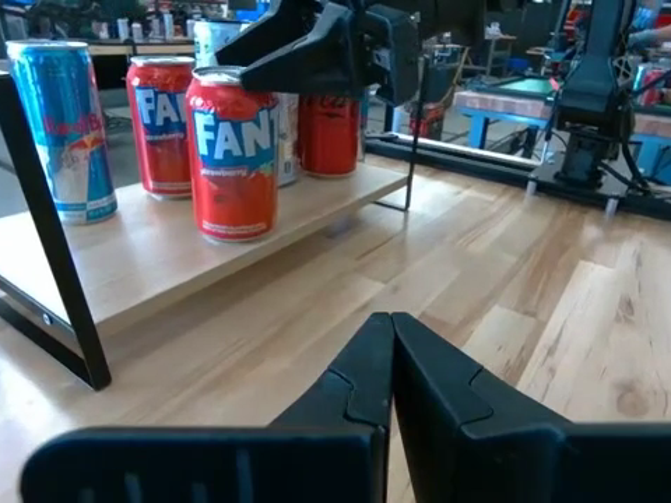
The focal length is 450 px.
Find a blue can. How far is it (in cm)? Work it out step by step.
Pixel: (51, 69)
Opposite edges: (45, 40), (82, 223)
Size in the image = sqrt((82 - 45)^2 + (223 - 40)^2) = 187 px
Physical size ≈ 13.3 cm
Depth = focal length * physical size / size in the image = 450 * 13.3 / 187 = 32.0 cm
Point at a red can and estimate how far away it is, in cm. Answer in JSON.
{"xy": [327, 112], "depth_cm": 46.4}
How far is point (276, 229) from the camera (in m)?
0.383
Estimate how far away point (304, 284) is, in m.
0.392
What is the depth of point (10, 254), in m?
0.314
